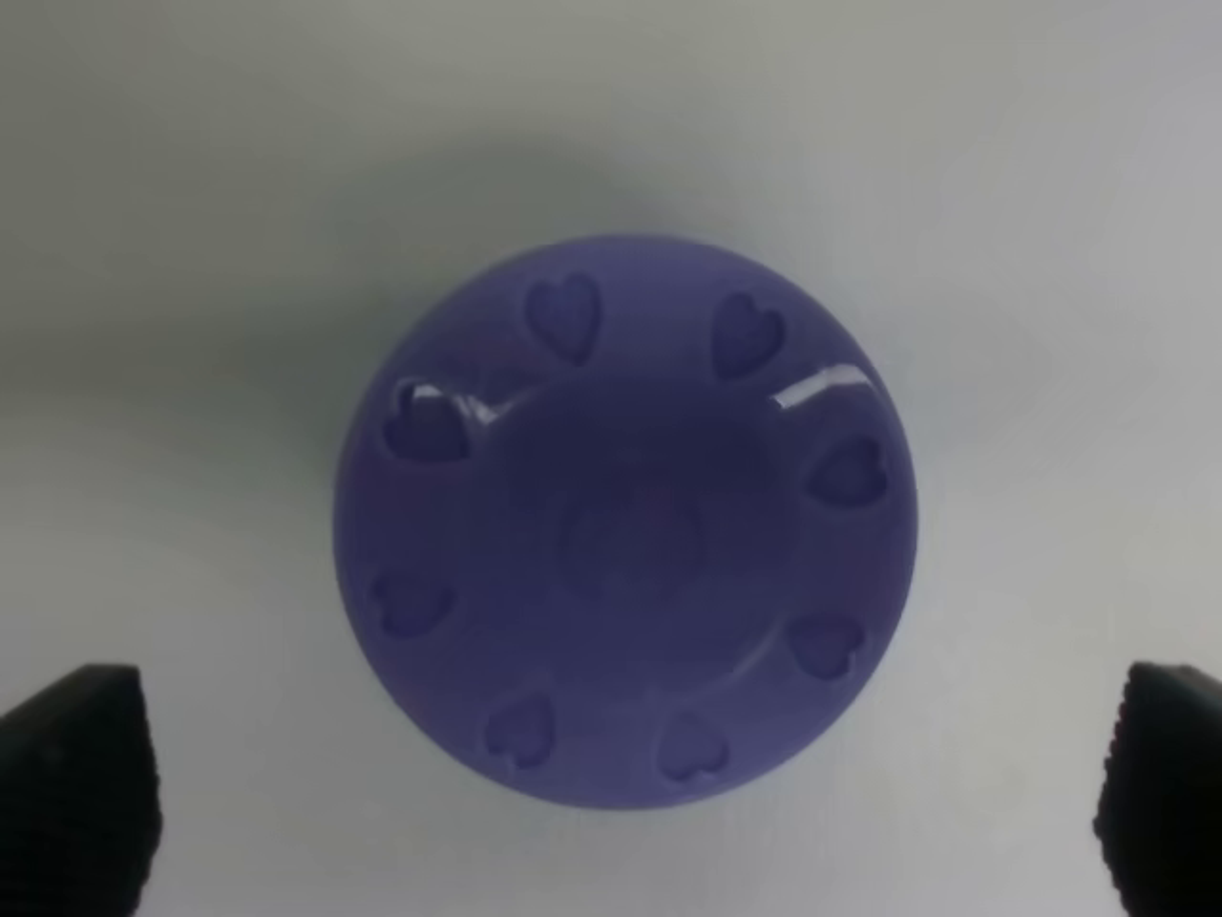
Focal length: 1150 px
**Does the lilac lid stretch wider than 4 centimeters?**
yes

